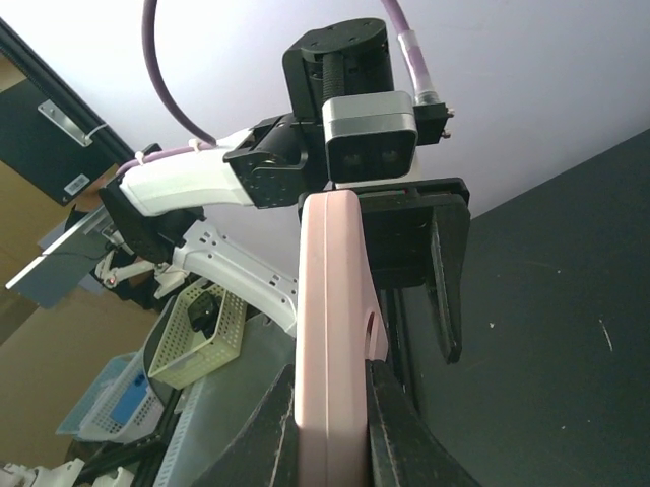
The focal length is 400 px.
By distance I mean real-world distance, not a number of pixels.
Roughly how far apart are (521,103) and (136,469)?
0.997 meters

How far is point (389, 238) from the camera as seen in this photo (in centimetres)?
23.6

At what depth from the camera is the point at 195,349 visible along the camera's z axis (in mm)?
829

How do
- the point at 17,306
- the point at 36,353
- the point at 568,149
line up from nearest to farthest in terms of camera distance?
the point at 568,149, the point at 36,353, the point at 17,306

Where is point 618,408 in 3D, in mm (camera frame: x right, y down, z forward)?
(282, 156, 373)

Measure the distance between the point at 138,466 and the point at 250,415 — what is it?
0.302 meters

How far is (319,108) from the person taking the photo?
28.1 centimetres

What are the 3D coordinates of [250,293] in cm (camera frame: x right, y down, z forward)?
(-9.1, 6.4, 51.6)

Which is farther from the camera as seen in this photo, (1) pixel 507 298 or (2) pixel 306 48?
(1) pixel 507 298

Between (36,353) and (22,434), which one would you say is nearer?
(22,434)

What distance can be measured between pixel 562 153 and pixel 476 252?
0.840ft

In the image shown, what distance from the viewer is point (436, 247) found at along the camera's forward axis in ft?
0.690

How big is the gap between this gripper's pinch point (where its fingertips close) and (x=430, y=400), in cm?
46.3

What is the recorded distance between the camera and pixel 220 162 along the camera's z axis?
1.170ft

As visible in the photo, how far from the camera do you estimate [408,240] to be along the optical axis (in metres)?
0.237

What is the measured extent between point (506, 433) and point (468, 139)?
0.488m

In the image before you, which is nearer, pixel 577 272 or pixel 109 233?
pixel 577 272

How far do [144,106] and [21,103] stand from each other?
0.941ft

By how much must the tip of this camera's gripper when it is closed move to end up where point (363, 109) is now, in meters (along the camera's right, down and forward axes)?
(0.016, -0.095, 0.084)

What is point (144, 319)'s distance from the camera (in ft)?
10.051

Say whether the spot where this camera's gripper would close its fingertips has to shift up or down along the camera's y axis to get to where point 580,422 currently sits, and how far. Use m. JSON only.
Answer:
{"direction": "down", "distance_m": 0.141}

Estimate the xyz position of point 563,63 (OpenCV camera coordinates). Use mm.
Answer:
(387, -290, 628)

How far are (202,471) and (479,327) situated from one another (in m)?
0.514

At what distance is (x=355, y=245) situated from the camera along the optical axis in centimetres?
8.2

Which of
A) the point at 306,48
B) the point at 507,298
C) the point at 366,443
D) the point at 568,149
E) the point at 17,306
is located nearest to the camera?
the point at 366,443

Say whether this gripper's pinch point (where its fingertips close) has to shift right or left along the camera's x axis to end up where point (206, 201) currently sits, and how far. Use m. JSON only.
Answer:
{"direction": "left", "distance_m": 0.120}

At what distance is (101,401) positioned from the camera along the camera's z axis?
3.838 feet
